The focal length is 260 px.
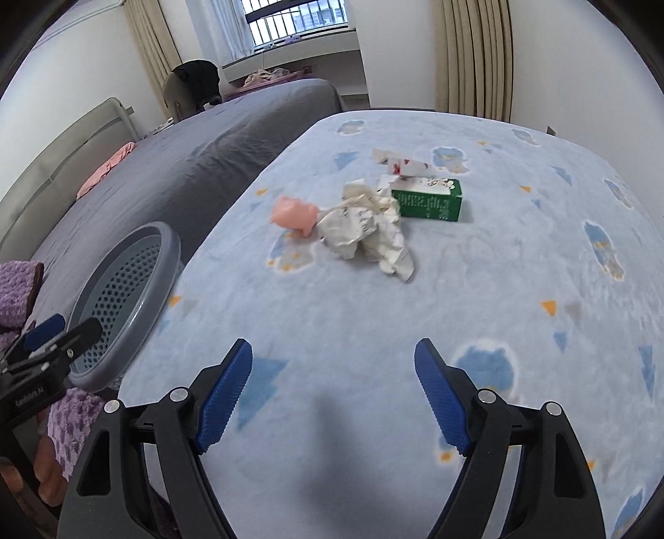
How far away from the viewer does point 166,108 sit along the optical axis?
6.036 ft

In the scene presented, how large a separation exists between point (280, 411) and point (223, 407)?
0.078 meters

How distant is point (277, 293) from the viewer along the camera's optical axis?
0.671 feet

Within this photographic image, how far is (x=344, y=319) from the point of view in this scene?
0.179m

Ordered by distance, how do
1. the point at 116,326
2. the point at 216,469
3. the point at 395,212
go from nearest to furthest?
1. the point at 216,469
2. the point at 395,212
3. the point at 116,326

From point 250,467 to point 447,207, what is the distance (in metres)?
0.256

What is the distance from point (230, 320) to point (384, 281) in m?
0.128

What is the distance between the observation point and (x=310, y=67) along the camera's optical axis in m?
1.839

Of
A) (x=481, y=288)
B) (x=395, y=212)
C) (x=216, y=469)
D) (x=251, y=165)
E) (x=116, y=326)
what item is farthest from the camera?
(x=251, y=165)

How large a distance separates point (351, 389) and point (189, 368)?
13.0 cm

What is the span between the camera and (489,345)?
0.144 meters

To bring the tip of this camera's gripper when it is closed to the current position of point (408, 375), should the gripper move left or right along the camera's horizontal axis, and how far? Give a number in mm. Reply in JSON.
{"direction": "right", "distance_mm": 45}

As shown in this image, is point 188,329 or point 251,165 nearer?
point 188,329

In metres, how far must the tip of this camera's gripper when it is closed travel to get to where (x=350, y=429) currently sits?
0.051

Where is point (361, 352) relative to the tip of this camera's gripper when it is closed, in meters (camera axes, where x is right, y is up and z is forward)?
(0.017, -0.009, 0.032)

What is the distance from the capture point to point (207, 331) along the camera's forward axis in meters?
0.194

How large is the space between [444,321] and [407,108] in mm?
1970

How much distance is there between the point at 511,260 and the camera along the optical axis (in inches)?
7.02

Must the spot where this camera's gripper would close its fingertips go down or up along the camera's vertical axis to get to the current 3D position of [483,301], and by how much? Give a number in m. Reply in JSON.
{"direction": "up", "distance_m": 0.023}

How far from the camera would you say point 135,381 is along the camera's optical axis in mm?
173

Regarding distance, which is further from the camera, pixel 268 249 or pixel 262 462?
pixel 268 249

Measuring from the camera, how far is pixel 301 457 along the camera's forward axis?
126 mm

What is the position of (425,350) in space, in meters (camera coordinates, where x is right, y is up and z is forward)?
(0.040, -0.029, 0.104)

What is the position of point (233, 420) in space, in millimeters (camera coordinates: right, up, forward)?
(-68, -93, 146)

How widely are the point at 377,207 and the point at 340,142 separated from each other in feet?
0.773

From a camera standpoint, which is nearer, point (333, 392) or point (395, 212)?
point (333, 392)

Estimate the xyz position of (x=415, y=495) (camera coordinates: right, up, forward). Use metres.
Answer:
(0.046, -0.119, 0.100)
